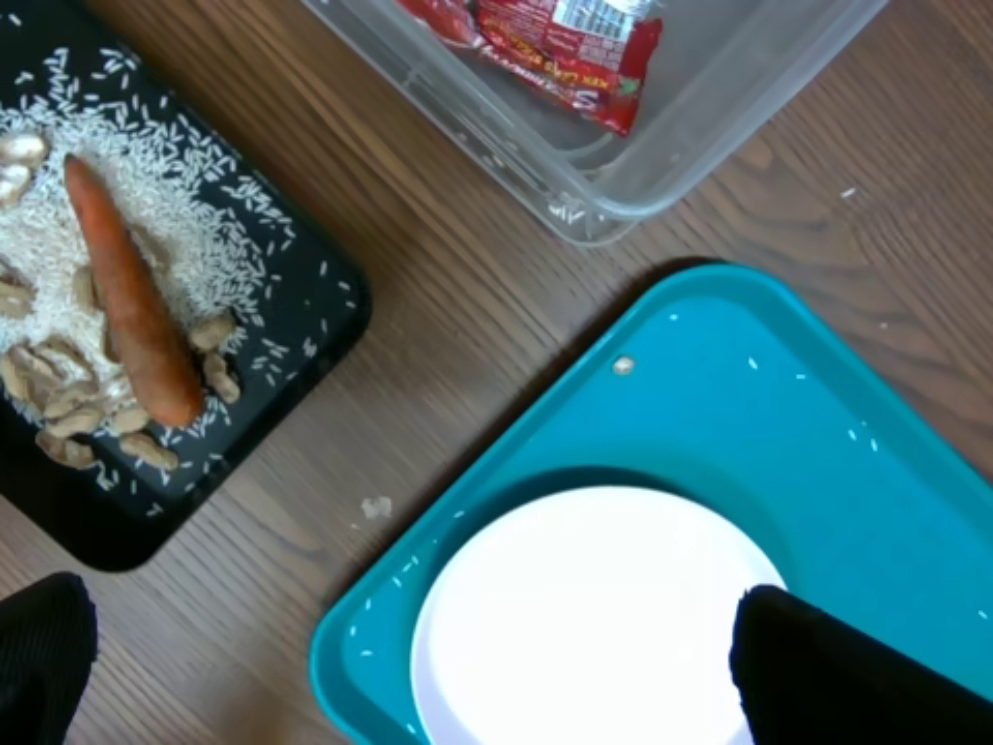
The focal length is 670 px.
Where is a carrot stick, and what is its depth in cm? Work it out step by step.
Pixel: (129, 290)
Edges: (64, 175), (188, 423)
Size in the image = √((188 - 64)² + (423 - 175)²) = 277 px
True size ≈ 12.6 cm
Distance from the camera = focal length · true size / size in the image = 670 · 12.6 / 277 = 30.5 cm
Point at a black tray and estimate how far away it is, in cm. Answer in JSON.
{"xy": [303, 311], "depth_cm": 31.8}
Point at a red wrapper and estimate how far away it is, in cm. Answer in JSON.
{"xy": [549, 42], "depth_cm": 27.3}
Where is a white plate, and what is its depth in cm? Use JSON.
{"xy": [592, 619], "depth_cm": 33.3}
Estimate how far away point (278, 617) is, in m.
0.350
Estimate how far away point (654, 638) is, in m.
0.333
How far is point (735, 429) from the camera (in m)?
0.319
